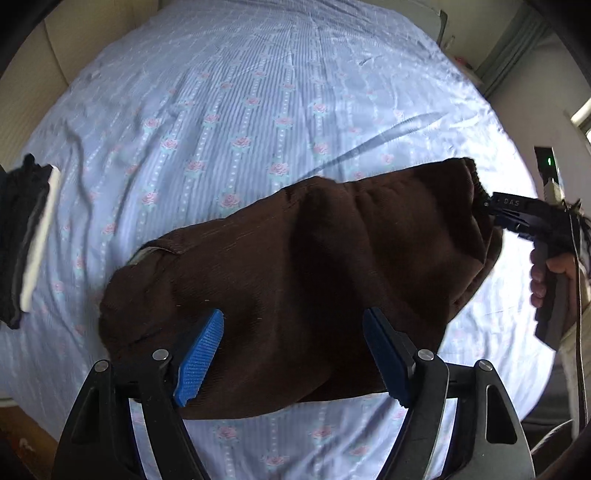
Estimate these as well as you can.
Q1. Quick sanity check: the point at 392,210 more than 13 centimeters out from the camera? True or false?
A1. true

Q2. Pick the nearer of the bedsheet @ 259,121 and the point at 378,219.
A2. the point at 378,219

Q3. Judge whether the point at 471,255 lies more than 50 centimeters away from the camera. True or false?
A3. false

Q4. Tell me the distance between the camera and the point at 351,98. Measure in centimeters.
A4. about 32.2 centimeters

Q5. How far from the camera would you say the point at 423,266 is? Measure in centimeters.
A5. about 21.2 centimeters

